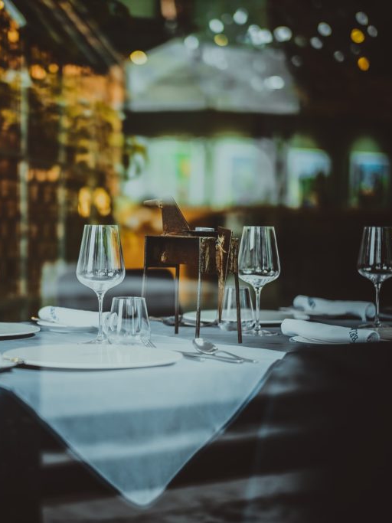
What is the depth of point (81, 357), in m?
1.146
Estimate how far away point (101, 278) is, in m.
1.361
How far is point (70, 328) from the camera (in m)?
1.565
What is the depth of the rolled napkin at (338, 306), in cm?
184.4
